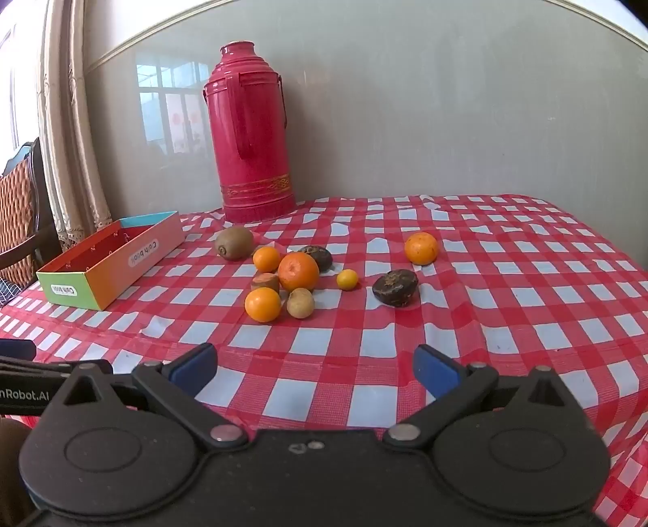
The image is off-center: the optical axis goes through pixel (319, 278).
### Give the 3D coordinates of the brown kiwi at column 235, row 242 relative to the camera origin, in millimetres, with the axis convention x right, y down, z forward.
(-109, -44, 395)

